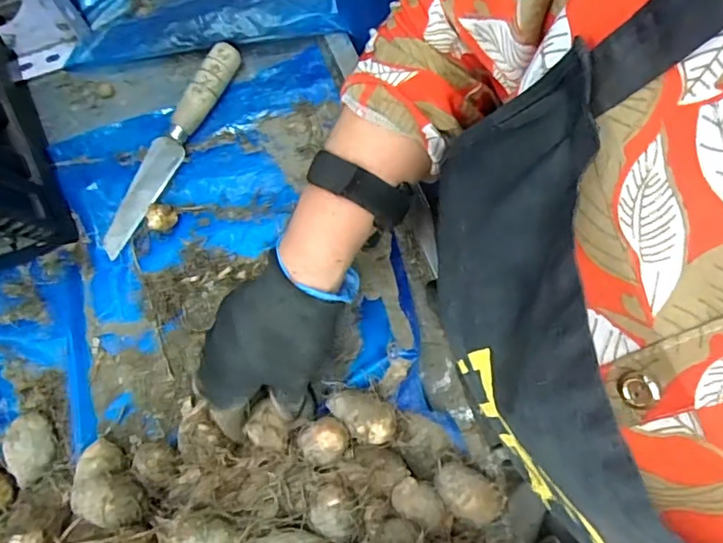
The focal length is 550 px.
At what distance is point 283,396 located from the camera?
389mm

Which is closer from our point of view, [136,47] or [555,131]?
[555,131]

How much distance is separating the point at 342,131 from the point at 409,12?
0.078m

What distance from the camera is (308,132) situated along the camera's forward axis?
48.9 centimetres

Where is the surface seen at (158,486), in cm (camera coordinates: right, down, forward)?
(-14.6, 15.5, 39.8)

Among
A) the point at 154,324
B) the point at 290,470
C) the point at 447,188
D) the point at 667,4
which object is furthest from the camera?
the point at 154,324

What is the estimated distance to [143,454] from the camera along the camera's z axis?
39.5 centimetres

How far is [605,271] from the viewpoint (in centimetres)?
18.1

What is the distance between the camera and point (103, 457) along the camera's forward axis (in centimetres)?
40.8

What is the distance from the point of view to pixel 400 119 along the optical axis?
32.3cm

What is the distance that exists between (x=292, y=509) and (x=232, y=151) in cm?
29.8

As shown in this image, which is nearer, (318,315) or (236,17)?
(318,315)

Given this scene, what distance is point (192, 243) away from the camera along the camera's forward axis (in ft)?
1.531

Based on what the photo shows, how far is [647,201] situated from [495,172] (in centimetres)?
6.3

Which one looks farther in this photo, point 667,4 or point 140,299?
point 140,299

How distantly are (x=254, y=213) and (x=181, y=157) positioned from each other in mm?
83

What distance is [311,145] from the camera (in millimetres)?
487

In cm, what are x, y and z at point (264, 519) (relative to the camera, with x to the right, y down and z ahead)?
(-6.6, 17.0, 37.7)

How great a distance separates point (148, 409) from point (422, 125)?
304mm

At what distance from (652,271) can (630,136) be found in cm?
4.2

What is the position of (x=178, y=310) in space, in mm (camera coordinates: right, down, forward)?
(-149, 32, 451)

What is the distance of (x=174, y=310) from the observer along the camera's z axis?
45.1 cm

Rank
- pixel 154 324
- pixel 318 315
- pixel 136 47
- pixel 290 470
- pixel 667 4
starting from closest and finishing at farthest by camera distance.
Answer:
pixel 667 4, pixel 318 315, pixel 290 470, pixel 154 324, pixel 136 47
